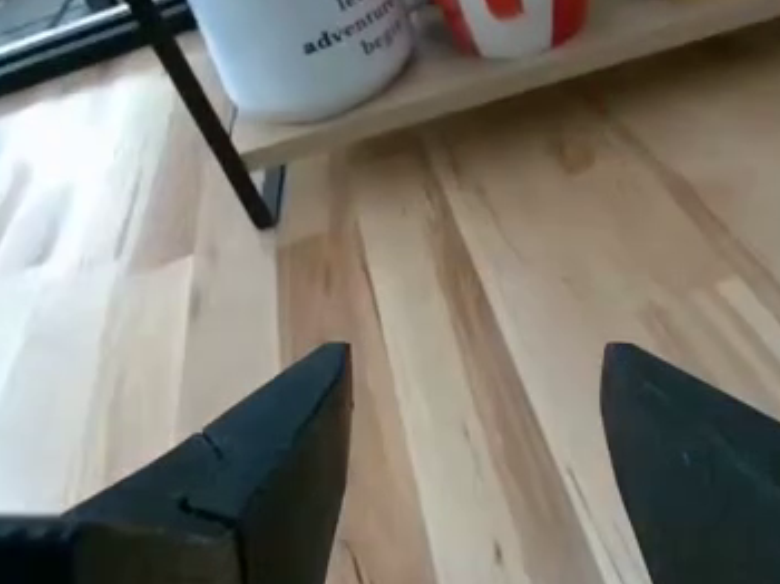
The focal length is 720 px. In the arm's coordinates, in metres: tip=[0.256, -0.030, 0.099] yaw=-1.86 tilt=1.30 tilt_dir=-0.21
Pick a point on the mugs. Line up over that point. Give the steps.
Mugs: pixel (297, 10)
Going straight down, the gripper lands: below the image
Gap right in the image ≈ -0.068 m
Gap up in the image ≈ 0.240 m
Image right, in the arm's axes = (cos(yaw), sin(yaw)) = (cos(-1.86), sin(-1.86)) = (-0.285, -0.958)
Image up, in the arm's axes = (-sin(yaw), cos(yaw)) = (0.958, -0.285)
Move = gap right * image right + gap up * image up = -0.068 * (-0.285, -0.958) + 0.240 * (0.958, -0.285) = (0.249, -0.003) m
New position = tip + move = (0.256, -0.030) + (0.249, -0.003) = (0.505, -0.033) m
Distance to move = sqrt(0.249^2 + (-0.003)^2) = 0.249 m
Already lined up (within 0.02 m)? 0.249 >= 0.02, so no
